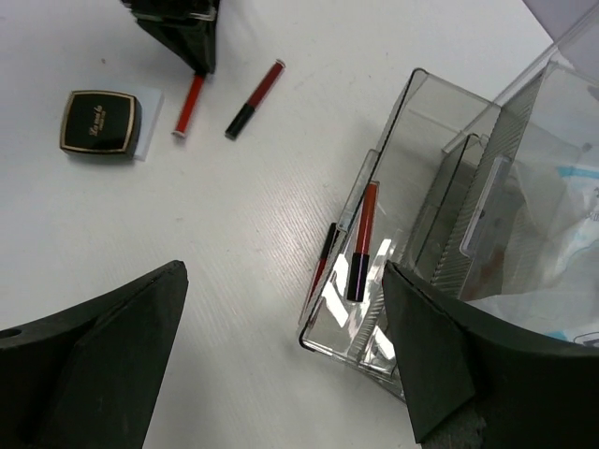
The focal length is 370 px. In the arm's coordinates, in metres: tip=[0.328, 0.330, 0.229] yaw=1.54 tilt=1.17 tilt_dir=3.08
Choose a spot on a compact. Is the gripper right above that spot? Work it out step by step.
Compact: at (103, 119)
Going straight down, the gripper lands at: (273, 307)
Error right in the picture ≈ -0.169 m
Error up in the picture ≈ 0.171 m
Picture right, in the arm's axes = (cos(yaw), sin(yaw)) = (cos(1.54), sin(1.54)) = (0.031, 1.000)
Picture up, in the arm's axes = (-sin(yaw), cos(yaw)) = (-1.000, 0.031)
Move = error right * picture right + error up * picture up = -0.169 * (0.031, 1.000) + 0.171 * (-1.000, 0.031) = (-0.176, -0.164) m
Target = tip + move = (0.328, 0.330) + (-0.176, -0.164) = (0.152, 0.166) m
Distance to move = sqrt((-0.176)^2 + (-0.164)^2) = 0.241 m
Lined up (within 0.02 m)? 0.241 >= 0.02, so no
